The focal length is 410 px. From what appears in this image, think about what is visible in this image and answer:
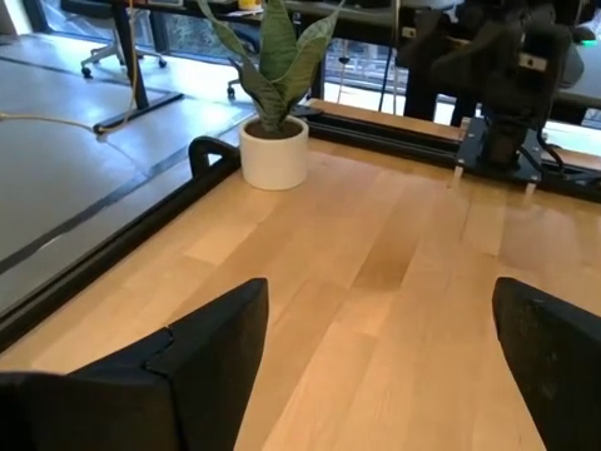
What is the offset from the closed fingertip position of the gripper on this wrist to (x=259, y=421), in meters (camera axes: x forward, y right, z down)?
(0.197, -0.050, 0.127)

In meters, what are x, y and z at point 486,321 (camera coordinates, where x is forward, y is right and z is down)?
(0.381, 0.183, 0.094)

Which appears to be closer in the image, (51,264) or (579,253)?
(579,253)

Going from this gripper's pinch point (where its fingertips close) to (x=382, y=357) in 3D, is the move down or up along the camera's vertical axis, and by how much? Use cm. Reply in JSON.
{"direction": "down", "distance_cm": 9.6}

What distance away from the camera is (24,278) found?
1.639m

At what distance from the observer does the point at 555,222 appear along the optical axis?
51.3 centimetres

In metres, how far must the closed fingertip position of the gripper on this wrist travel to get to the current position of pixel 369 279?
0.327

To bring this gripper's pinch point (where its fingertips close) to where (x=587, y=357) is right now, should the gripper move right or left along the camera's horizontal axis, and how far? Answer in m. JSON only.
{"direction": "right", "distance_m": 0.031}

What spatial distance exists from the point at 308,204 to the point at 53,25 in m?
5.033

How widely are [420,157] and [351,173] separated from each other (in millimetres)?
125

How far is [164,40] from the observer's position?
12.757ft

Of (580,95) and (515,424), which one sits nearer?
(515,424)

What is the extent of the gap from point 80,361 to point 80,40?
505.1 cm

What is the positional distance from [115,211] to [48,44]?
10.888 feet

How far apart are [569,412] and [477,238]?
44.8cm

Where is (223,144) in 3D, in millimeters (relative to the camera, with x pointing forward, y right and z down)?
(605, -111, -118)

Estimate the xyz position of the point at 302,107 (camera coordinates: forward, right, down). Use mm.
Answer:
(790, 5, -229)

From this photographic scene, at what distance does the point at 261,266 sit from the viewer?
1.468 feet

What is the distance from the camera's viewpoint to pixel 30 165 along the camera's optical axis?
2.355 metres

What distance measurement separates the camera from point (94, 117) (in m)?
2.903

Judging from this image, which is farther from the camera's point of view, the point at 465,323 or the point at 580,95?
the point at 580,95

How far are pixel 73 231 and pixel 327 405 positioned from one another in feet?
6.166

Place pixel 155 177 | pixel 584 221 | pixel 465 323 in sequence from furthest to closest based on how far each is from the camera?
pixel 155 177, pixel 584 221, pixel 465 323

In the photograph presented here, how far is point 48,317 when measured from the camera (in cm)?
39.1

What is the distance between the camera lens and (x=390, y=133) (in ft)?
2.304

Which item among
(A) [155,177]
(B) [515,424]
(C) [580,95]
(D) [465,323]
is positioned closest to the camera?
(B) [515,424]

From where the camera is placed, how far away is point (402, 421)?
0.989 ft
